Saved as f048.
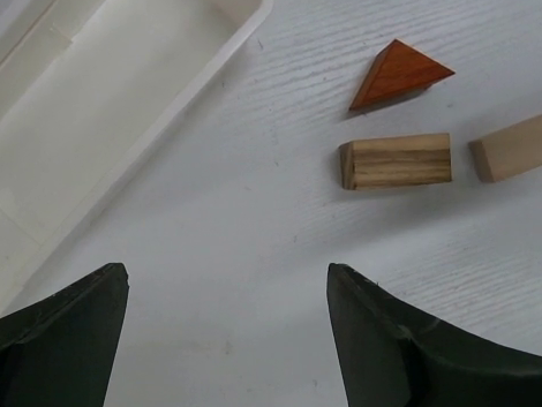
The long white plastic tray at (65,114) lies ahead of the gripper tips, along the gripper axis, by 5.9 inches.
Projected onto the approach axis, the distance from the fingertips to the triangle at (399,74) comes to 5.9 inches.
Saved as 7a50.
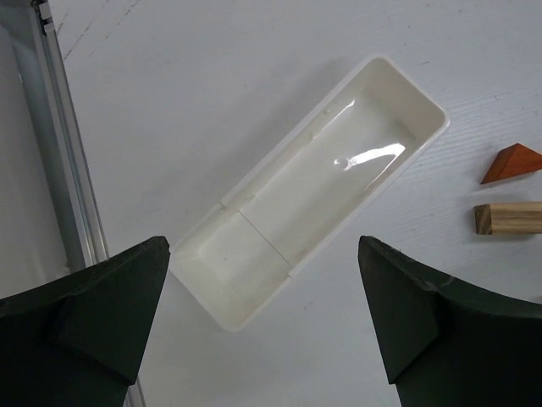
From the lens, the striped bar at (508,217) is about 12.0 inches away.
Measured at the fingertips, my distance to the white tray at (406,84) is 9.2 inches.
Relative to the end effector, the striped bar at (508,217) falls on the right.
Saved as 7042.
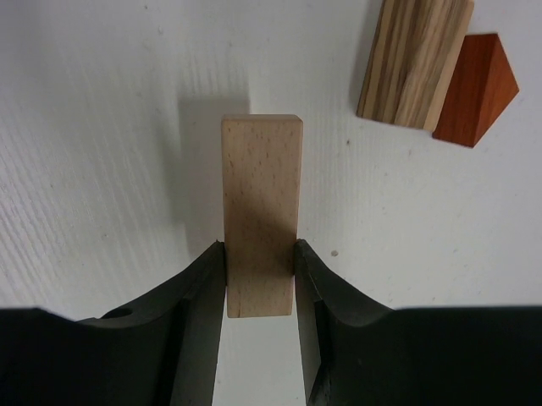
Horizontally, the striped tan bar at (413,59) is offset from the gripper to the right.
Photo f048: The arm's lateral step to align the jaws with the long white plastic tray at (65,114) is 4.1 inches to the left.
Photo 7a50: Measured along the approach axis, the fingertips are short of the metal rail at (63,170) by 9.4 inches.
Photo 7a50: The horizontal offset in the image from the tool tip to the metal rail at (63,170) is 10.9 inches to the left.
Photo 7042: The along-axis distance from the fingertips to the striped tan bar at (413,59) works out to 2.5 inches.
